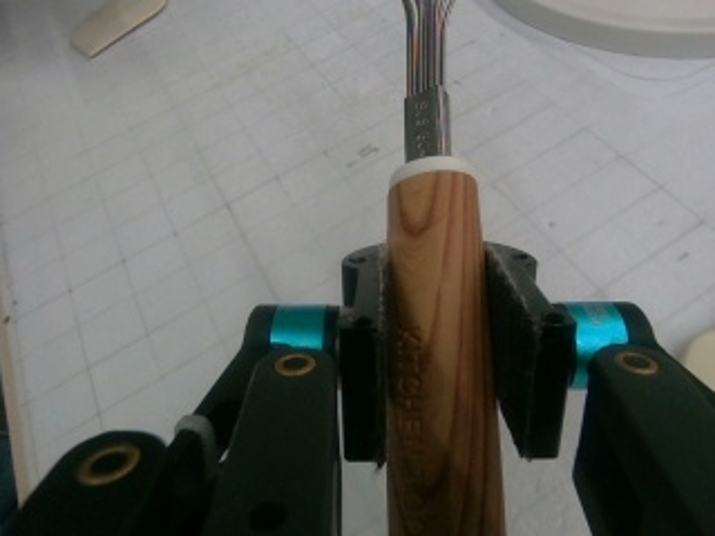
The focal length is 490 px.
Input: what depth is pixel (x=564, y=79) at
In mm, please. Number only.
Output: 211
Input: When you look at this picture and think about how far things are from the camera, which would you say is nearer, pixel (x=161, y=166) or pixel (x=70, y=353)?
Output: pixel (x=70, y=353)
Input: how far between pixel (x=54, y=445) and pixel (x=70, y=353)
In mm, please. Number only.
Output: 34
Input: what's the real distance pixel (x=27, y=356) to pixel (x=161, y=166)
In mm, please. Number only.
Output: 97
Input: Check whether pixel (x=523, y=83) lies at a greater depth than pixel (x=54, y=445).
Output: yes
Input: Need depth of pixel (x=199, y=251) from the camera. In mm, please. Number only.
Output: 201
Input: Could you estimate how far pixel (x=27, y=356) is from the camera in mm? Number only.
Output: 191
